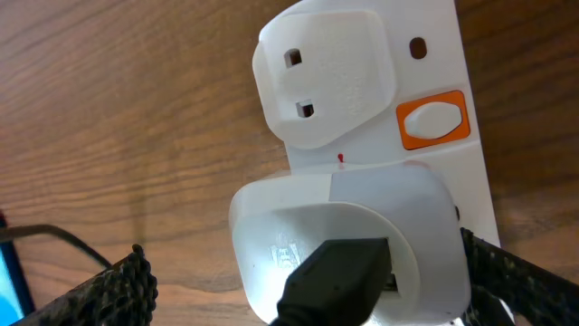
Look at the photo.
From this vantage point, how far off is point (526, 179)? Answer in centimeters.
Depth: 10.7 centimeters.
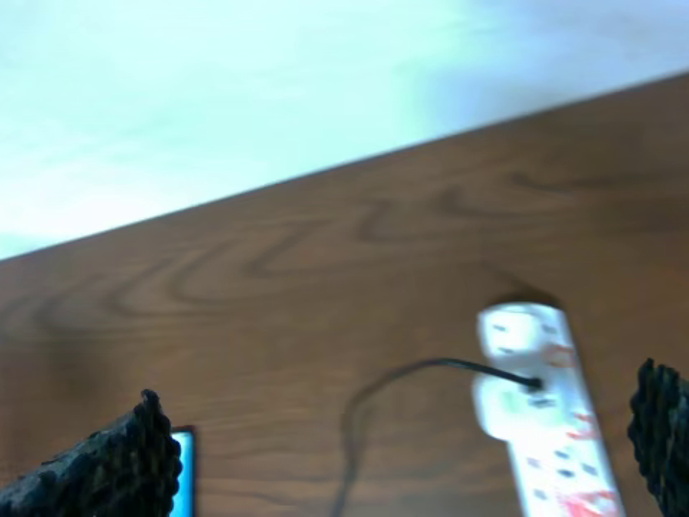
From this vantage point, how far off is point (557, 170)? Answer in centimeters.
Depth: 45.2 centimeters.
